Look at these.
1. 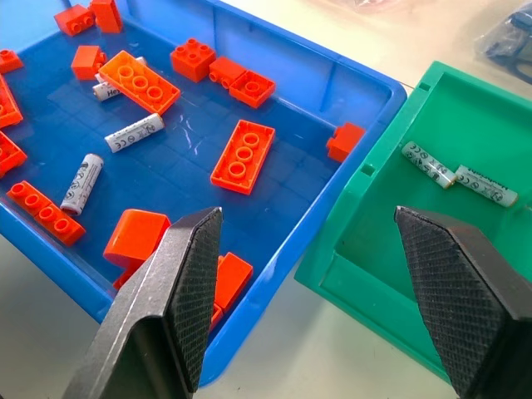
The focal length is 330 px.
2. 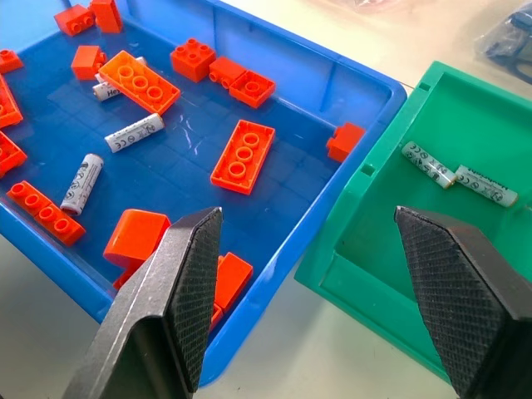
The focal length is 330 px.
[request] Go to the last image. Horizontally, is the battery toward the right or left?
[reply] left
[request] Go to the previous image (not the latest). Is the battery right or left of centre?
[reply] left
